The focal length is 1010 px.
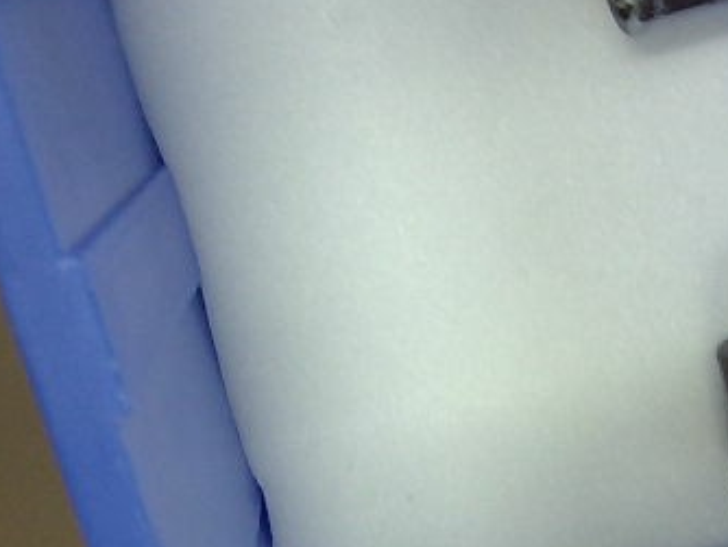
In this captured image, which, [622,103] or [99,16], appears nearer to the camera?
[99,16]

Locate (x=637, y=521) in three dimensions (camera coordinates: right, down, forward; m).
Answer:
(0.090, 0.082, 0.327)

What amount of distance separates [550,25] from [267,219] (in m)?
0.100

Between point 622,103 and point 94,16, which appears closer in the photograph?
point 94,16

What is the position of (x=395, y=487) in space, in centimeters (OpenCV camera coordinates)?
(1.0, 6.7, 31.7)

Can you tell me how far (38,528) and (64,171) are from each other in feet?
0.584

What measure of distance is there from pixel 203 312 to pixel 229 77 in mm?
67

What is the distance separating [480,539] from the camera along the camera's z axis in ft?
1.066

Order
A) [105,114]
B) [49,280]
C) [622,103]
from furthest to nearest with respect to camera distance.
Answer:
[622,103] > [105,114] > [49,280]

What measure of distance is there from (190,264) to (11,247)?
10.5 centimetres

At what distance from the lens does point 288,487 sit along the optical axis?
0.309m

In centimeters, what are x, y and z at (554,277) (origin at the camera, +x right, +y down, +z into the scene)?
(5.9, 0.1, 30.8)

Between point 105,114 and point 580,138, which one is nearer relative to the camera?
point 105,114

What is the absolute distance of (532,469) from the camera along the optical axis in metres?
0.322

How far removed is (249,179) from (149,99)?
0.115 ft

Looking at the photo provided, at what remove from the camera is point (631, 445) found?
12.67 inches

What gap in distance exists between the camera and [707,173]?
300 millimetres

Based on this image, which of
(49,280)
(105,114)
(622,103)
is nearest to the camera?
(49,280)

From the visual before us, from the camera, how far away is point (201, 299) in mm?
294

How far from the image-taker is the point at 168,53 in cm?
28.4

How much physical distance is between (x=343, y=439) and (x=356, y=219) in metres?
0.068

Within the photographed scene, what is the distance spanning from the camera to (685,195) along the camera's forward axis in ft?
0.989

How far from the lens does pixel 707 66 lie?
0.292 meters
